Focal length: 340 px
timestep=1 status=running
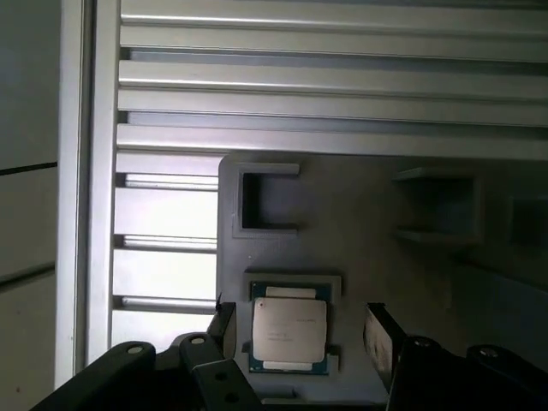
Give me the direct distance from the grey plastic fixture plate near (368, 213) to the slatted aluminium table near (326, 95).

The vector from the grey plastic fixture plate near (368, 213) to the slatted aluminium table near (326, 95) has a length of 7.8 centimeters.

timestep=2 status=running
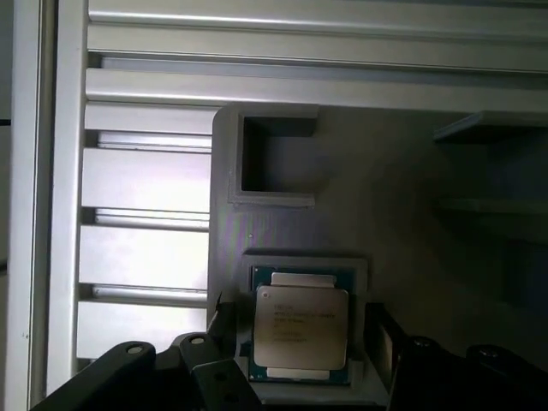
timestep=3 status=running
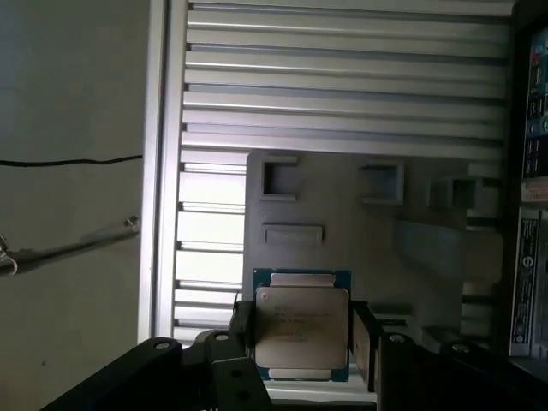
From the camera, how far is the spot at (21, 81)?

The spot at (21, 81) is at a depth of 118.4 centimeters.

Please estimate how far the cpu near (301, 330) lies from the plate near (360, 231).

As the crow flies, the cpu near (301, 330) to the plate near (360, 231) is 19.4 centimeters.

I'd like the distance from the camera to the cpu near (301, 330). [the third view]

The distance from the camera to the cpu near (301, 330) comes out to 15.5 centimeters.

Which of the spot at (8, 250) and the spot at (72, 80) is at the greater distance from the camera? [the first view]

Between the spot at (72, 80) and the spot at (8, 250), the one that lies farther from the camera is the spot at (8, 250).

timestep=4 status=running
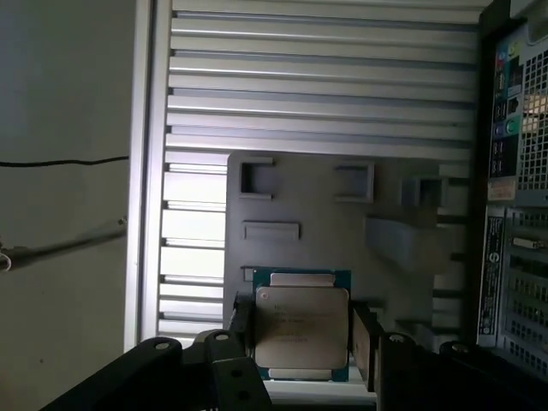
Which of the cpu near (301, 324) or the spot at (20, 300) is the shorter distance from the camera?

Of the cpu near (301, 324) and the spot at (20, 300), nearest the camera position is the cpu near (301, 324).

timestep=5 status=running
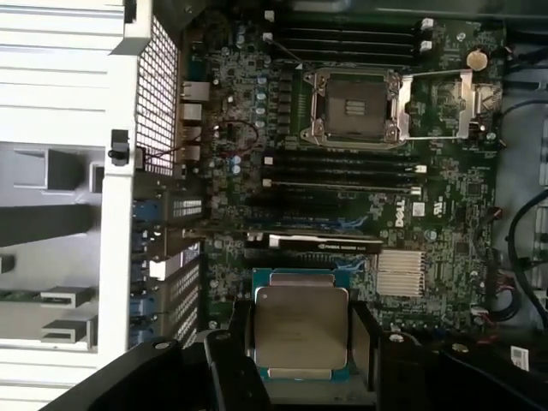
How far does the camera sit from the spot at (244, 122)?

In this image, the depth of the spot at (244, 122) is roughly 32.5 centimeters.

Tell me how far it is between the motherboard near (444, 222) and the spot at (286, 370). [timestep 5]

Going straight from the motherboard near (444, 222) to the spot at (286, 370) covers 24.8 centimeters.

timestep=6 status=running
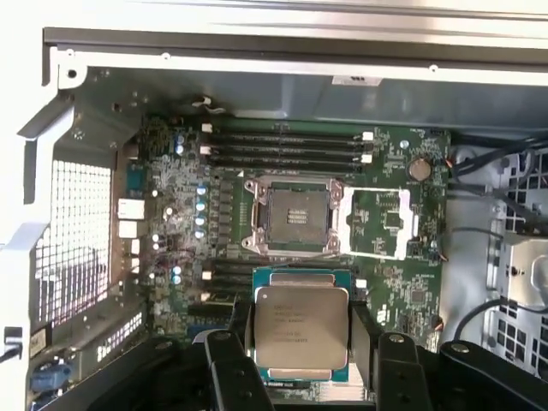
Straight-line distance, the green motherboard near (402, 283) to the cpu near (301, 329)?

distance from the green motherboard near (402, 283) to the cpu near (301, 329) is roughly 21.0 centimeters

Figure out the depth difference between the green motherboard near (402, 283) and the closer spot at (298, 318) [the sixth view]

Measured from the camera, the green motherboard near (402, 283) sits behind the spot at (298, 318) by 17.6 centimeters.

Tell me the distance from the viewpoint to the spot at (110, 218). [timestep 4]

The spot at (110, 218) has a depth from the camera of 121.1 centimeters.

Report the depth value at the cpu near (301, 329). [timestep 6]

Relative to the camera, the cpu near (301, 329) sits at a depth of 15.1 centimeters.

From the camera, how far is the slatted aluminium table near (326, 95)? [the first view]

Seen from the camera, the slatted aluminium table near (326, 95) lies at a depth of 21.2 centimeters.

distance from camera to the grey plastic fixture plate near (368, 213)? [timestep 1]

The camera is separated from the grey plastic fixture plate near (368, 213) by 20.7 centimeters.

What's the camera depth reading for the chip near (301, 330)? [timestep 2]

In camera coordinates, the chip near (301, 330) has a depth of 15.2 centimeters.

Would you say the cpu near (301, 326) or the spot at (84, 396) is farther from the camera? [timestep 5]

Between the cpu near (301, 326) and the spot at (84, 396), the greater distance from the camera belongs to the cpu near (301, 326).

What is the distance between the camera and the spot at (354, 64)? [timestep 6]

The estimated depth of the spot at (354, 64) from the camera is 17.4 centimeters.

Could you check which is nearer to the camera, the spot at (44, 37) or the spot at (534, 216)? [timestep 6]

In the comparison between the spot at (44, 37) and the spot at (534, 216), the closer to the camera is the spot at (44, 37).

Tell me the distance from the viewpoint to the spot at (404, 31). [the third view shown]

Measured from the camera, the spot at (404, 31) is 33.1 centimeters away.

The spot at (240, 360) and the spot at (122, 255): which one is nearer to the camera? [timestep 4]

Comparing the spot at (240, 360) with the spot at (122, 255), the nearer to the camera is the spot at (240, 360).

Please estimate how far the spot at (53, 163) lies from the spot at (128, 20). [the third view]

From the spot at (53, 163) to the spot at (128, 20) it is 56.8 centimeters.

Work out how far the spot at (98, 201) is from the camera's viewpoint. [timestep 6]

The spot at (98, 201) lies at roughly 27.1 centimeters from the camera.

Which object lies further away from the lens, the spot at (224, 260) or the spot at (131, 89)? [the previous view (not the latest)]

From the camera's viewpoint, the farther of the spot at (224, 260) and the spot at (131, 89) is the spot at (224, 260).

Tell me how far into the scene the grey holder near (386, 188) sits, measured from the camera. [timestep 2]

From the look of it, the grey holder near (386, 188) is 16.4 centimeters from the camera.

